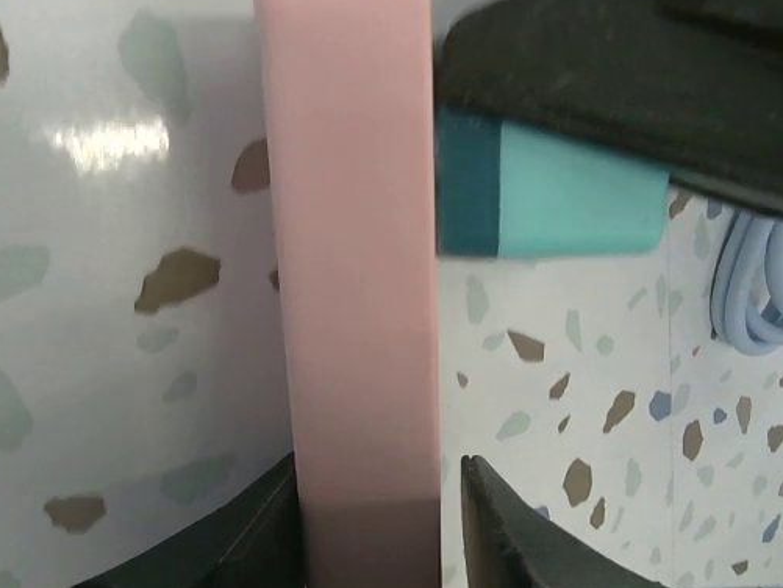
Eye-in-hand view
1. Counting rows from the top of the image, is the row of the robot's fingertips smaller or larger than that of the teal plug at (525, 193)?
larger
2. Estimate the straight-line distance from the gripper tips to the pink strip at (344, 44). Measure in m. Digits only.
0.092
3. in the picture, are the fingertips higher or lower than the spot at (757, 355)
lower
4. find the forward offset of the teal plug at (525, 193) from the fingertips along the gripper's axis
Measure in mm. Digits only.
15
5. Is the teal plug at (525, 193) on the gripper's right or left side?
right
